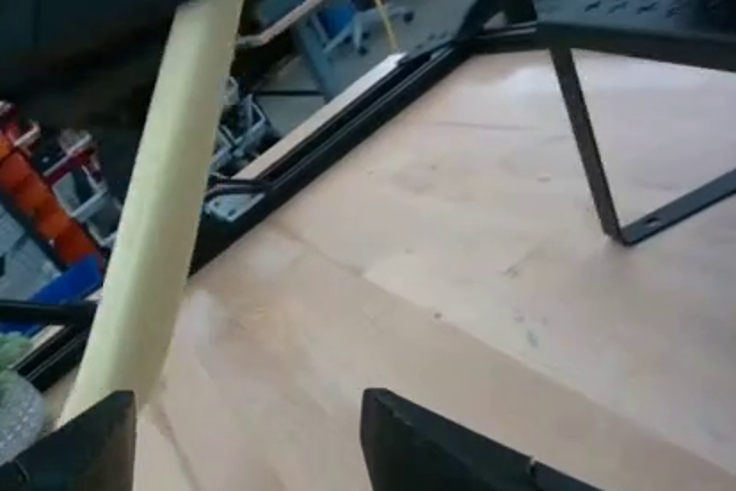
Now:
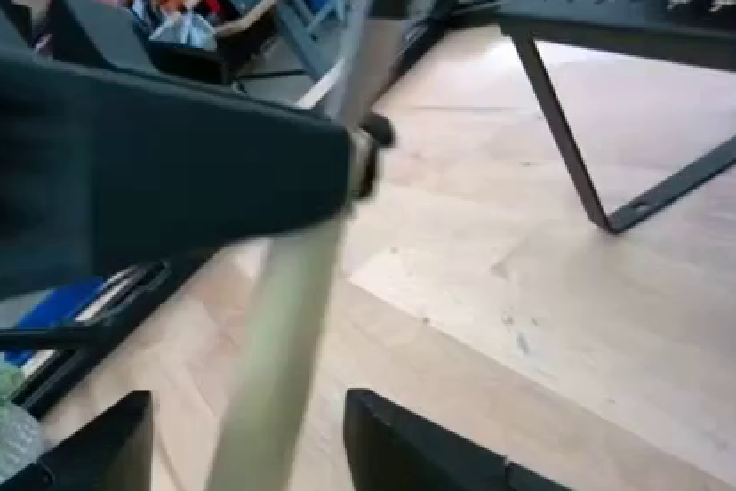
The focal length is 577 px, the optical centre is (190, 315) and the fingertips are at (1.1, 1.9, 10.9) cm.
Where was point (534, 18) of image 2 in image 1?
[574, 27]
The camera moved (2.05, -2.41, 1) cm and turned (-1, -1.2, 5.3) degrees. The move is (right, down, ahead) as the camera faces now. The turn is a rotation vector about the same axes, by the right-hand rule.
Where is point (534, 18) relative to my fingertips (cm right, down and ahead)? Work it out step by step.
In image 1: (574, 27)
Lens distortion: small
Without the rotation = (574, 27) rotated by (1, 1.2, -5.3) degrees = (566, -26)
Disparity in y = -26 - 18 = -44 px
Pixels from centre = -26 - 315 = -341 px
Depth = (focal length × move down - pixels from centre × move ahead) / disparity = (577 × (-2.41) - (-341) × 1) / (-44) = (-1390.57 - (-341)) / (-44) = -1049.57 / (-44) = 23.9 cm
Right of the camera ≈ 14.4 cm
Down from the camera ≈ -12.5 cm
Offset = (right, down, depth) - fingertips = (14.4, -12.5, 23.9) - (1.1, 1.9, 10.9) = (13.3, -14.4, 13.0) cm
Between the fingers? no
